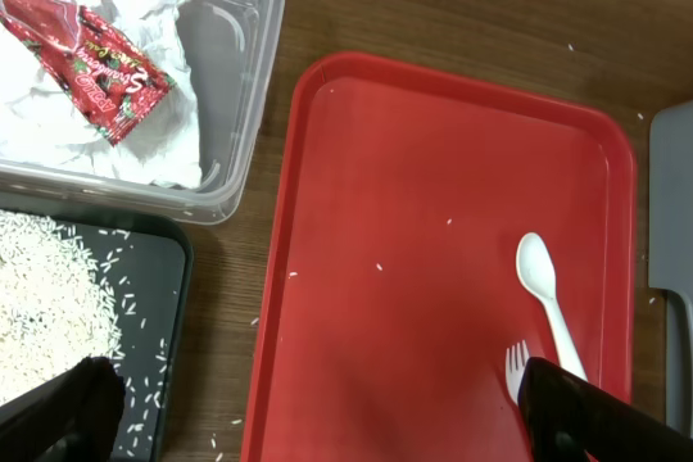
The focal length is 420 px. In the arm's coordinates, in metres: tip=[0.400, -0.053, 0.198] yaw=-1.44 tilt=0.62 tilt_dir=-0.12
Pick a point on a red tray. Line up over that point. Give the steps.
Red tray: at (425, 148)
Where the gripper would land: (268, 320)
Gap right in the image: about 0.122 m
Gap up in the image: about 0.135 m
Image right, in the arm's axes = (cos(yaw), sin(yaw)) = (cos(-1.44), sin(-1.44)) = (0.130, -0.991)
Image up, in the arm's axes = (-sin(yaw), cos(yaw)) = (0.991, 0.130)
Move = gap right * image right + gap up * image up = 0.122 * (0.130, -0.991) + 0.135 * (0.991, 0.130) = (0.150, -0.103) m
Target = tip + move = (0.400, -0.053) + (0.150, -0.103) = (0.550, -0.156) m
Length of the move = sqrt(0.150^2 + (-0.103)^2) = 0.182 m
Already lined up (within 0.02 m)? 0.182 >= 0.02, so no
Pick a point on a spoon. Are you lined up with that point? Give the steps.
Spoon: at (533, 261)
Where the gripper would land: (268, 320)
Gap right in the image: about 0.208 m
Gap up in the image: about 0.046 m
Image right, in the arm's axes = (cos(yaw), sin(yaw)) = (cos(-1.44), sin(-1.44)) = (0.130, -0.991)
Image up, in the arm's axes = (-sin(yaw), cos(yaw)) = (0.991, 0.130)
Move = gap right * image right + gap up * image up = 0.208 * (0.130, -0.991) + 0.046 * (0.991, 0.130) = (0.073, -0.200) m
Target = tip + move = (0.400, -0.053) + (0.073, -0.200) = (0.473, -0.253) m
Length of the move = sqrt(0.073^2 + (-0.200)^2) = 0.213 m
Lined up (within 0.02 m)? 0.213 >= 0.02, so no
